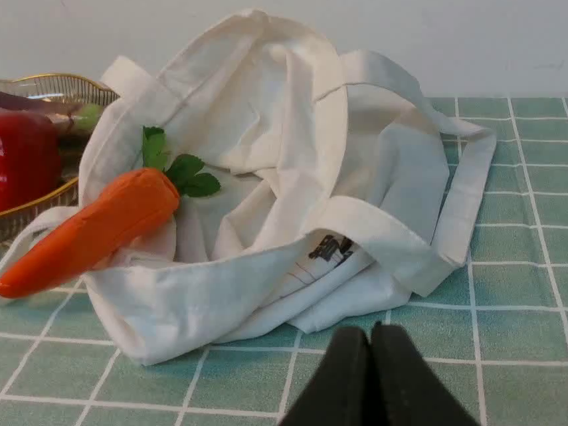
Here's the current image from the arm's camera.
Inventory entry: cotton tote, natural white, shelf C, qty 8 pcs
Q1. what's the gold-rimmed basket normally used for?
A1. It's normally used for holding or serving food such as fruit and vegetables.

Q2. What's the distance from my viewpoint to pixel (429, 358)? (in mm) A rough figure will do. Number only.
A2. 309

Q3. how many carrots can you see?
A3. There is one carrot.

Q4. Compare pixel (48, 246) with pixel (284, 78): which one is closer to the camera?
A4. pixel (48, 246)

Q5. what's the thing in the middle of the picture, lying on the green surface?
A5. It's a crumpled white cloth item that looks like a fabric bag.

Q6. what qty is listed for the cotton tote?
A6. The listed quantity is 8 pcs.

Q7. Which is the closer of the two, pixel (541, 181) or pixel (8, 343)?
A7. pixel (8, 343)

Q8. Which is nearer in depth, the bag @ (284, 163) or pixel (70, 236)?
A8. pixel (70, 236)

